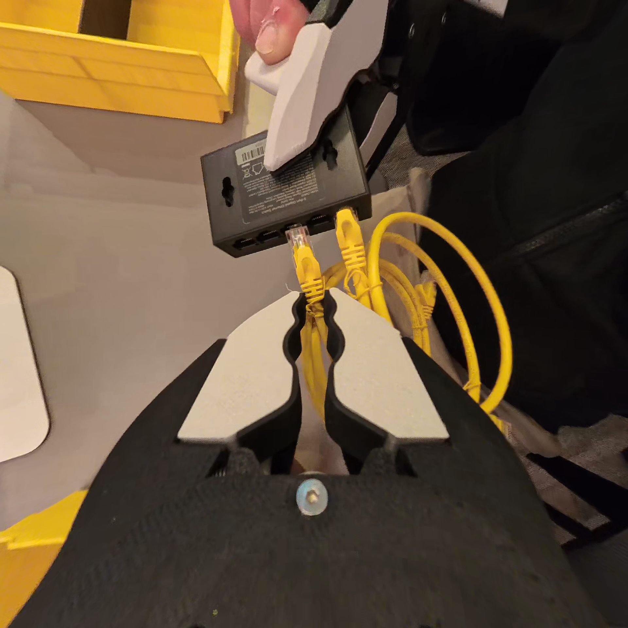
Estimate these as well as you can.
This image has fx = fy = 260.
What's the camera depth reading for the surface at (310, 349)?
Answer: Close to 14.2 centimetres.
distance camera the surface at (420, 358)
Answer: Close to 8.5 centimetres.
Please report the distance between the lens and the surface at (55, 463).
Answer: I'd say 30.4 centimetres.
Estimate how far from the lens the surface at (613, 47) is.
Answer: Somewhere near 18.8 centimetres.
